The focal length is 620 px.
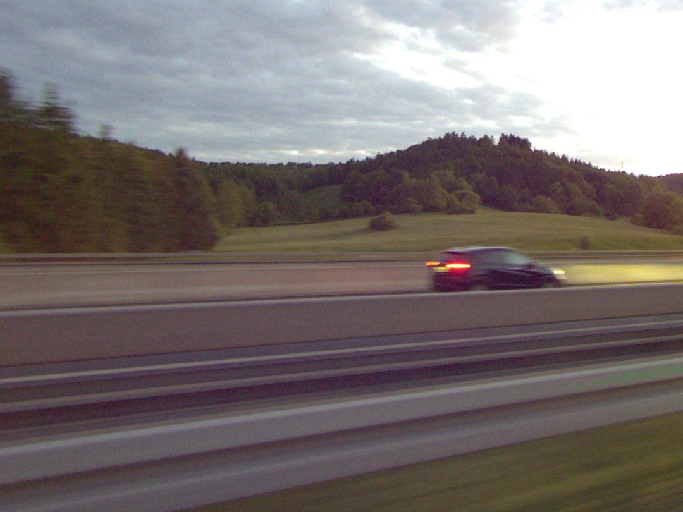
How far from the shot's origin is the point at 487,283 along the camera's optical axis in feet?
56.0

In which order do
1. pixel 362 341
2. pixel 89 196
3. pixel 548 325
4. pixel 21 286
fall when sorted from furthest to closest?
pixel 89 196
pixel 21 286
pixel 548 325
pixel 362 341

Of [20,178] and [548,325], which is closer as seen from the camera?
[548,325]

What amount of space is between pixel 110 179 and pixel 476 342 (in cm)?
8075

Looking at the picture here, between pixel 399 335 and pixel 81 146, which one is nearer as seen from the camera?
pixel 399 335

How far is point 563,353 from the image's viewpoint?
658 cm

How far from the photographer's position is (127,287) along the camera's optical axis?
17526mm

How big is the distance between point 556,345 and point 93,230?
7047 cm

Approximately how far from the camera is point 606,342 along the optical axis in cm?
740

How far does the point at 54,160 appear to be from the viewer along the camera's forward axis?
6960 cm

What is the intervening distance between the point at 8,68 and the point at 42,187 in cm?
1301

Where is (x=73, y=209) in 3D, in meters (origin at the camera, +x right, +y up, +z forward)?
(-27.61, 4.76, 69.41)

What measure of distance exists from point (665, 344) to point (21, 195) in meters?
68.8

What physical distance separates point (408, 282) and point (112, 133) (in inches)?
2887

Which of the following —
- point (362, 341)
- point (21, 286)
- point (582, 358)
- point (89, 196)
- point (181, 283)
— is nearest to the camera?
point (362, 341)

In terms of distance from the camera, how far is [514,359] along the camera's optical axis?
6647 mm

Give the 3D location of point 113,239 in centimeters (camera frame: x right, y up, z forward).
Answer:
(-2642, 190, 7794)

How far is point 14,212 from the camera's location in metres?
67.0

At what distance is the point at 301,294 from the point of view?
19.2 meters

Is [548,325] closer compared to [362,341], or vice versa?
[362,341]

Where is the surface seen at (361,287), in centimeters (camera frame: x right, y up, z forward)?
(71, -98, 2017)

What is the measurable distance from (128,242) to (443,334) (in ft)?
269

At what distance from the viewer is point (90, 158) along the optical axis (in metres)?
74.3
